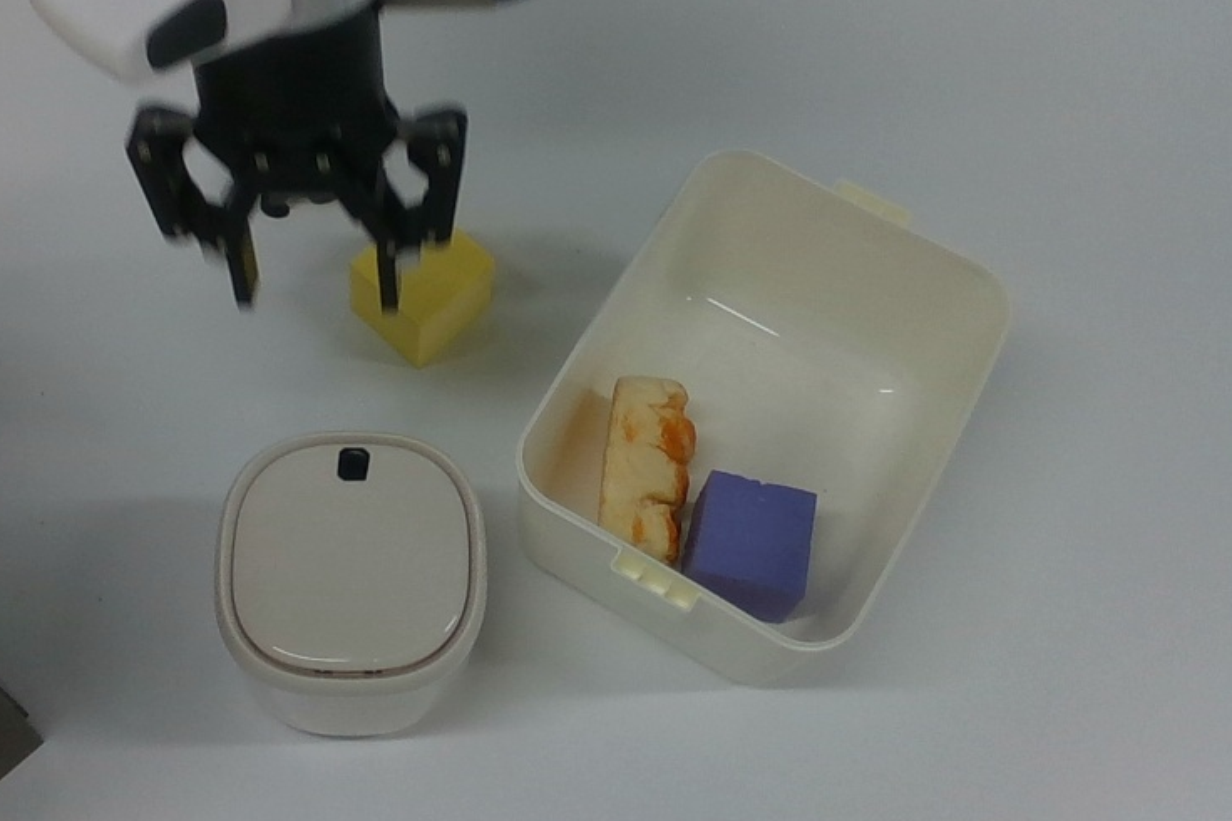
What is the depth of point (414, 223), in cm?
64.4
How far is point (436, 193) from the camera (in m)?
0.62
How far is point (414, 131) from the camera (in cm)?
60.9
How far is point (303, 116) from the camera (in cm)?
56.7
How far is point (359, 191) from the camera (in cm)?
61.9
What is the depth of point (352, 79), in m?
0.57
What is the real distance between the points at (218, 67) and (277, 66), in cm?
2.4
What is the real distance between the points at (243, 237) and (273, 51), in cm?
14.0
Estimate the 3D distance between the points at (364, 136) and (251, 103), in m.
0.06
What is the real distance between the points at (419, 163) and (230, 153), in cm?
7.8
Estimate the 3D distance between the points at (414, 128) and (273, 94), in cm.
7.2
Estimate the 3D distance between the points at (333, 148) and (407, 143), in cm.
3.1
